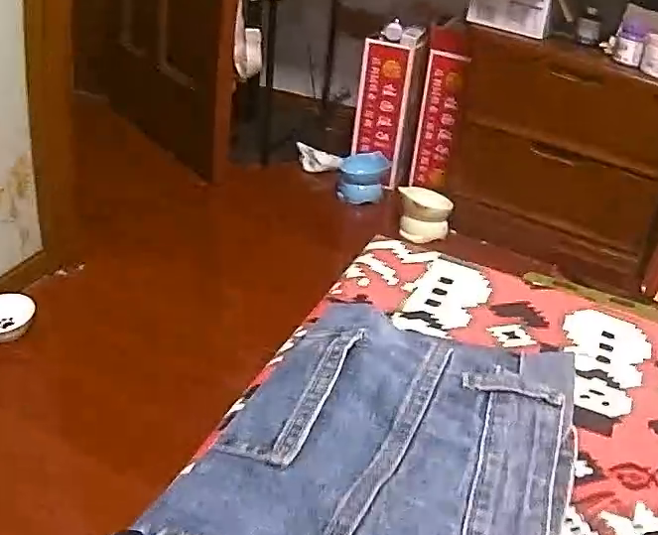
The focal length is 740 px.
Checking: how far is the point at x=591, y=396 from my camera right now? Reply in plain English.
The distance between the lens and the point at x=591, y=396 is 0.46 m.
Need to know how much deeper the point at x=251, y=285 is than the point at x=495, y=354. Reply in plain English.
The extra depth of the point at x=251, y=285 over the point at x=495, y=354 is 1.04 m.
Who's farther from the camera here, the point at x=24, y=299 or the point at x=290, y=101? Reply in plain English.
Comparing the point at x=290, y=101 and the point at x=24, y=299, the more distant object is the point at x=290, y=101.
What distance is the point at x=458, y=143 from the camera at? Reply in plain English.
As far as I can tell, the point at x=458, y=143 is 1.66 m from the camera.
